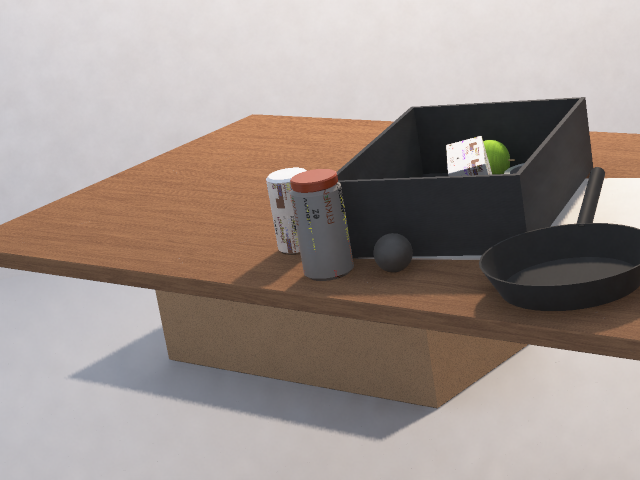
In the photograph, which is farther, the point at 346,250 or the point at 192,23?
the point at 192,23

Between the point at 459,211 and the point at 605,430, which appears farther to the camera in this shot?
the point at 605,430

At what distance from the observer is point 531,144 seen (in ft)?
9.287

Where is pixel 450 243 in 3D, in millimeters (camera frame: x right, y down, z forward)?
(190, 5, 2508)

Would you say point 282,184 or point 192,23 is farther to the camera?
point 192,23

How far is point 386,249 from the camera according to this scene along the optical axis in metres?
2.462

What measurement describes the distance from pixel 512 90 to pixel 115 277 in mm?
2759

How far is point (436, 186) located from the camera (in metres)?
2.484

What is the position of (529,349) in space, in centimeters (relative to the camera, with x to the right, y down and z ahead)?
(48.5, 25.4, 398.5)

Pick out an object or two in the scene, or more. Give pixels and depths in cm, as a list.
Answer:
- pan [567, 261]: 240.4 cm
- jar [321, 224]: 247.2 cm

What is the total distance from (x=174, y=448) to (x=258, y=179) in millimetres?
929

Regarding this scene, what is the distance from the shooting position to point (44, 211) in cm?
309.4

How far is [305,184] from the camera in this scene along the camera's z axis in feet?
8.064

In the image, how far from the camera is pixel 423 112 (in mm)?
2882

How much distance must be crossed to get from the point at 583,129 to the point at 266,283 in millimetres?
600

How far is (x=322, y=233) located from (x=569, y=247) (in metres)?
0.352

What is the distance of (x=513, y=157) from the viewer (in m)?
2.851

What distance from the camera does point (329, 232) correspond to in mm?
2477
